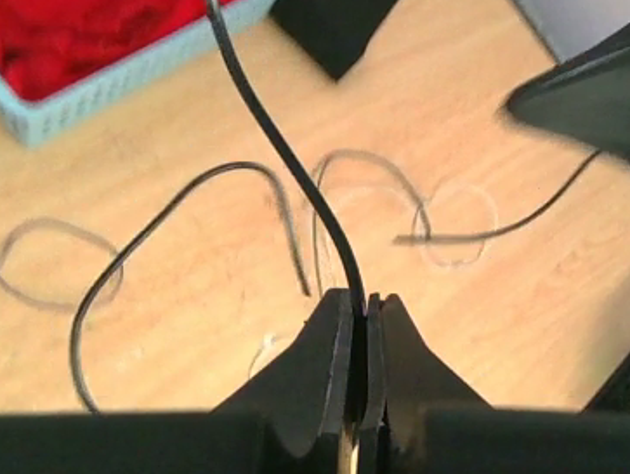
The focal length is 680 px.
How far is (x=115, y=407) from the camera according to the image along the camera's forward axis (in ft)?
1.70

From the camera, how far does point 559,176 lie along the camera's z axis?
77.8 cm

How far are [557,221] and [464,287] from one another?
16.4 centimetres

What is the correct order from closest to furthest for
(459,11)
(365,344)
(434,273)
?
(365,344) < (434,273) < (459,11)

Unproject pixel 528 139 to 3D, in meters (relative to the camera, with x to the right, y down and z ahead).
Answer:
(0.249, -0.113, 0.777)

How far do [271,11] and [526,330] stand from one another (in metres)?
0.41

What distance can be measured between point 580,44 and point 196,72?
1.746 ft

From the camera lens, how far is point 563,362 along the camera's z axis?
0.69 meters

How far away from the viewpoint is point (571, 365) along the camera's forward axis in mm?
697

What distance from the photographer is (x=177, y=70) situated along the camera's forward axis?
2.058 ft

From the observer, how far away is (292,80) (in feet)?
2.21

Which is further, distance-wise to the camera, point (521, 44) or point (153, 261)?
point (521, 44)

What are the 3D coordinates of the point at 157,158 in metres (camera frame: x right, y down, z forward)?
(-0.135, -0.067, 0.593)

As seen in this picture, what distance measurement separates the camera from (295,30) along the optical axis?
26.65 inches

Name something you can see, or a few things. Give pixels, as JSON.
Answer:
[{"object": "pale blue plastic mesh basket", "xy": [66, 110]}]

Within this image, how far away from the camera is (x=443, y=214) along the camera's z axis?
69.4cm

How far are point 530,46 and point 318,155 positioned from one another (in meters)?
0.35

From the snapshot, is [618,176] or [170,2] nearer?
[170,2]
